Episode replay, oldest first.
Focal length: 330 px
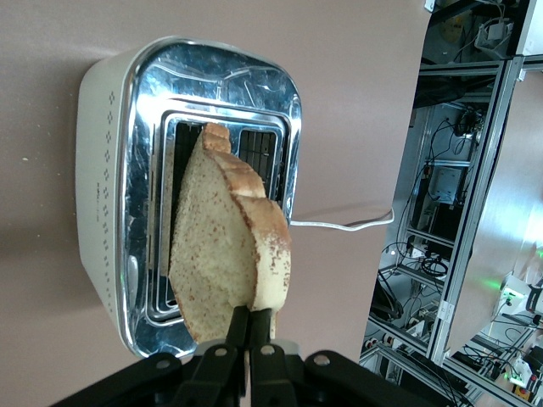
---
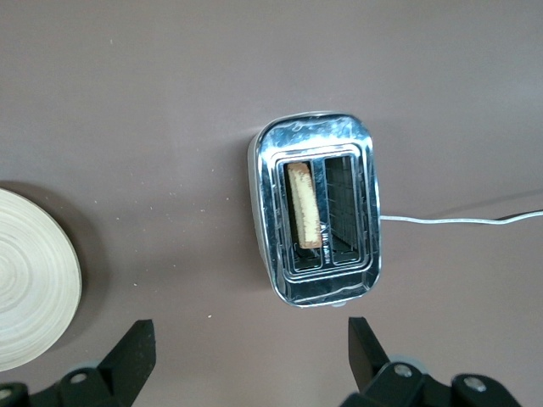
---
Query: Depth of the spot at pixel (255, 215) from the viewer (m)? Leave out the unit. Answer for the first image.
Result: 0.156
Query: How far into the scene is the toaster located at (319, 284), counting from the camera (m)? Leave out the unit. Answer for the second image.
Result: 0.423
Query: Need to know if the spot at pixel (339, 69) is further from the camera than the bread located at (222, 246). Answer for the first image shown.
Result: yes
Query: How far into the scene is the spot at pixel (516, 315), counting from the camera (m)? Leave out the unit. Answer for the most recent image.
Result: 0.684
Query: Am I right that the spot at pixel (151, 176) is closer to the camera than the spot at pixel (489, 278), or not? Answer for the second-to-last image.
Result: yes
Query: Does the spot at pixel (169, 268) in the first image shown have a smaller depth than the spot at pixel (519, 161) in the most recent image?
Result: yes
